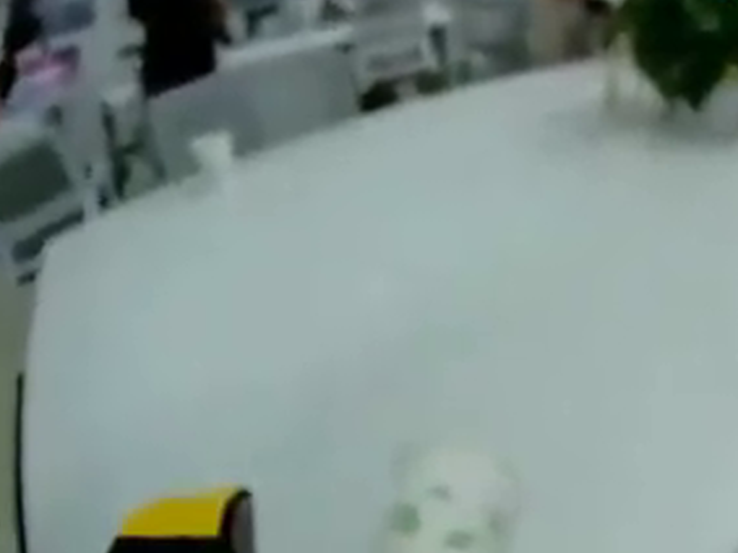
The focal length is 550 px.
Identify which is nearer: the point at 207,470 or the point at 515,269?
the point at 207,470

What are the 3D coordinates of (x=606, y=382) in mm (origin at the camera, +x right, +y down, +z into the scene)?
(174, 81, 383)

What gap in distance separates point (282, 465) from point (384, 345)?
0.147 metres

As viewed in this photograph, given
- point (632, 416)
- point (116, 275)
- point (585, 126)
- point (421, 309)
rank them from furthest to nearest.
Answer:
point (585, 126), point (116, 275), point (421, 309), point (632, 416)

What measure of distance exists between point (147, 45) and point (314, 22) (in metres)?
2.447

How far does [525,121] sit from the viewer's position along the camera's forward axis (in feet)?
3.200

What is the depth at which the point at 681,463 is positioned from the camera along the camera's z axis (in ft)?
0.989

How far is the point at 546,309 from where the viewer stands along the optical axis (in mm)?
479

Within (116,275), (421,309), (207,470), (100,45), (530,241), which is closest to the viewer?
(207,470)

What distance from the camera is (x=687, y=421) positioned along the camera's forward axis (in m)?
0.328

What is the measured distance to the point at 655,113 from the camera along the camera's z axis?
912 millimetres

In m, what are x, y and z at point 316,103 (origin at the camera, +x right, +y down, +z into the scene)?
(-0.127, -0.363, 1.158)

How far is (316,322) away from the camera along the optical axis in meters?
0.540

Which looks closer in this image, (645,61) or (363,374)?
(363,374)

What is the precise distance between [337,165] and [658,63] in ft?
1.863

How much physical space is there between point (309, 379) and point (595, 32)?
4.599 ft

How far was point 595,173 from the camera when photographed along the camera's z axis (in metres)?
0.713

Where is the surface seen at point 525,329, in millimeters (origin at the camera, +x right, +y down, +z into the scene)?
(133, 46, 461)

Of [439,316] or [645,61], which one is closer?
[439,316]

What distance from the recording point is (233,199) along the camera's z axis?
2.961 ft

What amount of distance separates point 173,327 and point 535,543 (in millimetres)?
445

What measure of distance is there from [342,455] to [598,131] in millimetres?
738

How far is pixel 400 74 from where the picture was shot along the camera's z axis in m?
2.986
